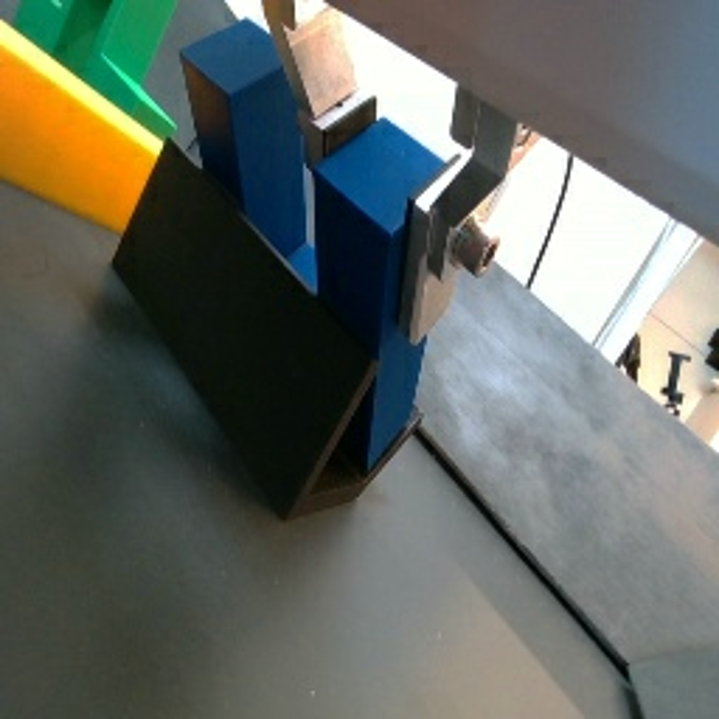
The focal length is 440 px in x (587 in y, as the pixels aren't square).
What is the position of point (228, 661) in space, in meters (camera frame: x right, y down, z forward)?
(-0.025, 0.046, 0.090)

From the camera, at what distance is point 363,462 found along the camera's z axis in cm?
18.4

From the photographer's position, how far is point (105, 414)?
118 millimetres

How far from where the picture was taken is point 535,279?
54.5 centimetres

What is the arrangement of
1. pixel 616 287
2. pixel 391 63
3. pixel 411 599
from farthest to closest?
1. pixel 391 63
2. pixel 616 287
3. pixel 411 599

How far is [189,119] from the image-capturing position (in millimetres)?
515

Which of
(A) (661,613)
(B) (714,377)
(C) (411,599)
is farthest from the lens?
(B) (714,377)

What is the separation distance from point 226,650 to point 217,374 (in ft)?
0.267

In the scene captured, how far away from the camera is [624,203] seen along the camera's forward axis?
512mm

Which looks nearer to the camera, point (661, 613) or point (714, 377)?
point (661, 613)

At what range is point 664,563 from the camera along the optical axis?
1.075 ft

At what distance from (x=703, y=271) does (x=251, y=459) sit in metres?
6.429

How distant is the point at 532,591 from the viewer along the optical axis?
11.15 inches

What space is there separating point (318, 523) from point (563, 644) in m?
0.180

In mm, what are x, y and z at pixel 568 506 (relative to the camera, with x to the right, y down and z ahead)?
(170, 85, 341)

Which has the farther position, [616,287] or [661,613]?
[616,287]

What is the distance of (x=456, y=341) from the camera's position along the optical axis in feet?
1.357

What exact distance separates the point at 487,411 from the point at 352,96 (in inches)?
11.32

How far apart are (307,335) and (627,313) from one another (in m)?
0.474

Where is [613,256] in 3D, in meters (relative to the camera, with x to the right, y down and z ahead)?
(0.306, -0.092, 0.508)

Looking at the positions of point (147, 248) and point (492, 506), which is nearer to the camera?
point (147, 248)

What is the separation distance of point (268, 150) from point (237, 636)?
12.4 cm

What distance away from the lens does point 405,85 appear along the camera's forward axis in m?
0.622
